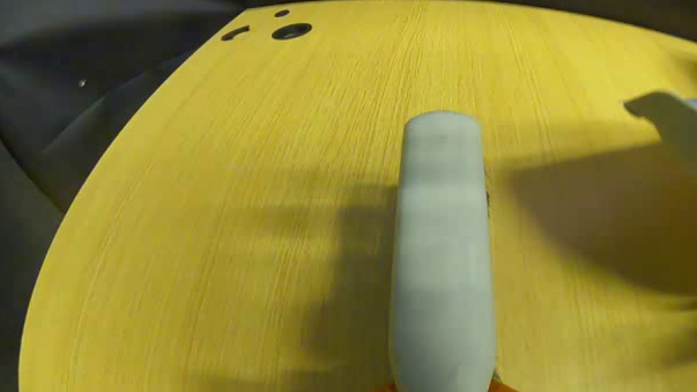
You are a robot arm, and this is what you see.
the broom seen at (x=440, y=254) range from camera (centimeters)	12.3
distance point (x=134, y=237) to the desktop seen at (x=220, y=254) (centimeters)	8.7
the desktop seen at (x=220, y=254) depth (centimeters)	22.6
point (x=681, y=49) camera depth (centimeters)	34.1
